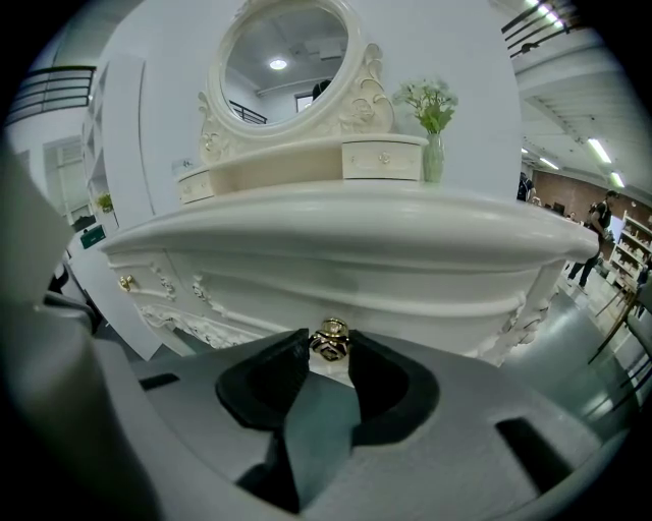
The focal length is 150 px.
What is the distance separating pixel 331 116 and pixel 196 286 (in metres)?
0.487

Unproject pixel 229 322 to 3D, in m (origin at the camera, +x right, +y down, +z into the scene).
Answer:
(-0.123, 0.082, 0.163)

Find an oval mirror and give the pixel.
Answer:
(280,62)

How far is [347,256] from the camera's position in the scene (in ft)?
0.267

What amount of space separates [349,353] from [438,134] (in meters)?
0.491

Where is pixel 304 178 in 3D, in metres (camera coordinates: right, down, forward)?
(-0.067, -0.215, 0.393)

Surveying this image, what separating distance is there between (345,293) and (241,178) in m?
0.513

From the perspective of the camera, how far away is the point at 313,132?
1.186 feet

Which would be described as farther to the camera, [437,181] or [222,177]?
[222,177]

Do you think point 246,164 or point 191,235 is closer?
point 191,235

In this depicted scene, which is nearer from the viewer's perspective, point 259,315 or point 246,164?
point 259,315

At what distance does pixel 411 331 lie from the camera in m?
0.098

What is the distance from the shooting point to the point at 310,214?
0.062 meters

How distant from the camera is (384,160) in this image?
0.914 feet

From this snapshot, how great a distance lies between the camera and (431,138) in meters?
0.285

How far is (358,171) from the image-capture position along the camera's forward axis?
12.01 inches

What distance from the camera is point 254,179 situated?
1.376 ft

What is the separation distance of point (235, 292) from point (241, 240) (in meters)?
0.071
